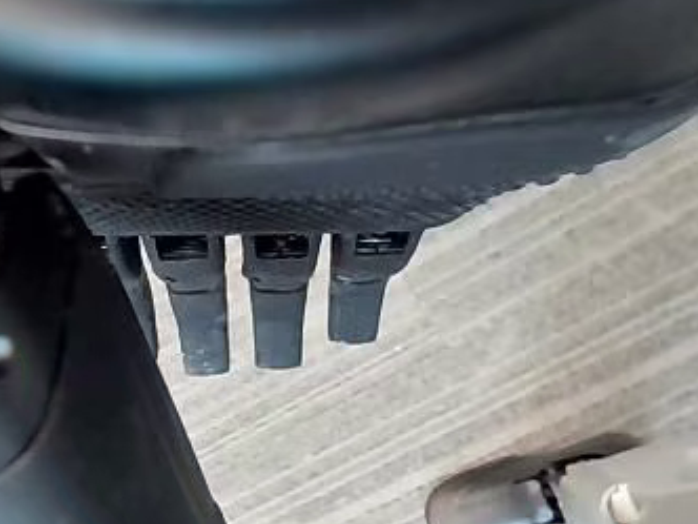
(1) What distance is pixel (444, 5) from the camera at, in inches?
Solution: 2.1
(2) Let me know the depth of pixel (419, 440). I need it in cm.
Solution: 60.5
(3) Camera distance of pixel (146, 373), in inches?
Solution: 2.9
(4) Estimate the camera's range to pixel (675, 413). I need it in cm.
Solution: 56.3
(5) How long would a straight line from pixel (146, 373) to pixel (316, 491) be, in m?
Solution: 0.588
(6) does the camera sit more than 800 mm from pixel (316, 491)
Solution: no
